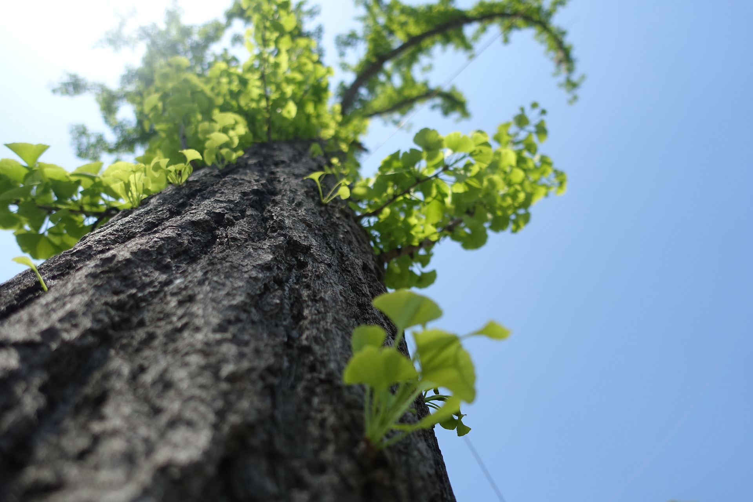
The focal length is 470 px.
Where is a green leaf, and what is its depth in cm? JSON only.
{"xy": [379, 368], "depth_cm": 34.0}
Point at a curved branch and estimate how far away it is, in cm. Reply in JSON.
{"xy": [419, 39], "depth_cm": 162.7}
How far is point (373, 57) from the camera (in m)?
1.64
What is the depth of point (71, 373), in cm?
35.2
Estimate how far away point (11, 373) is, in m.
0.34
